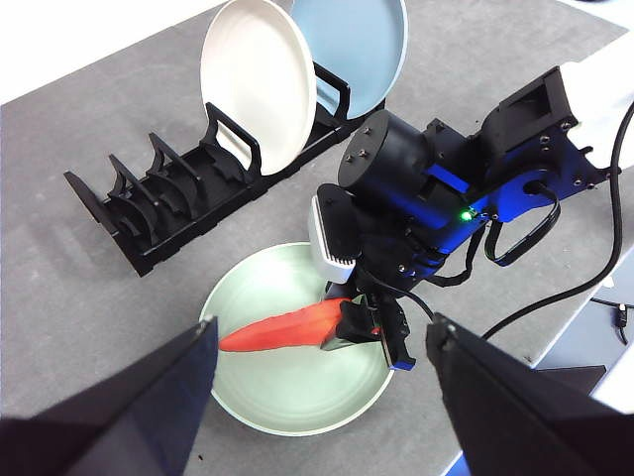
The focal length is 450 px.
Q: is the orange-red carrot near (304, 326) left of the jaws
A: Yes.
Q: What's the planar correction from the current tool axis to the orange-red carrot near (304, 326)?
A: Left 1 in, then down 6 in.
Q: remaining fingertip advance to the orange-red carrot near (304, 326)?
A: Approximately 9 in.
